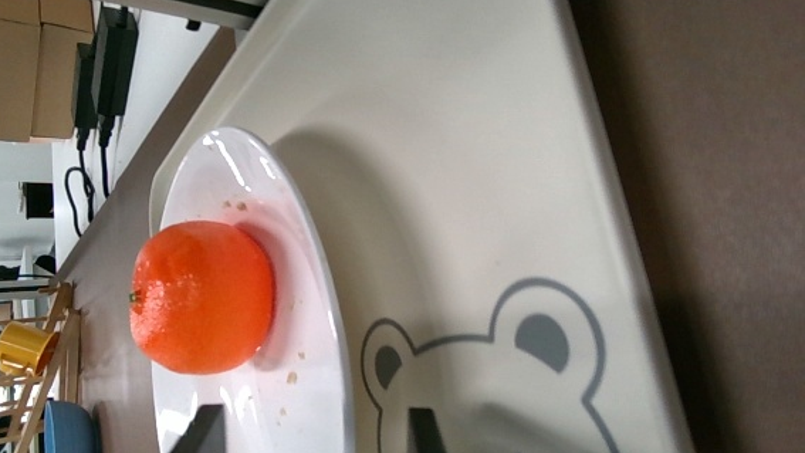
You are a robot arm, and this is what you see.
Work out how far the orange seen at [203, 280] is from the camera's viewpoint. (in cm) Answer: 24.3 cm
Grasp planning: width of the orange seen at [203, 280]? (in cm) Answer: 6.7 cm
